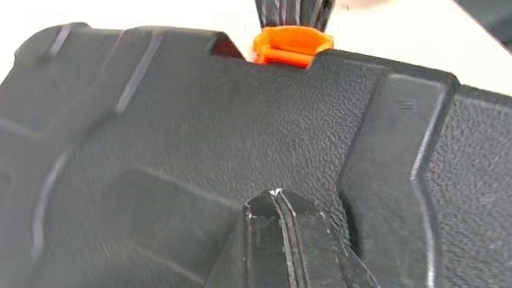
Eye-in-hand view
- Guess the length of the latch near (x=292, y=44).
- roughly 2.6 centimetres
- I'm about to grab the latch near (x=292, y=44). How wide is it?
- roughly 1.3 centimetres
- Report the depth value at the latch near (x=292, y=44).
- roughly 13.3 centimetres
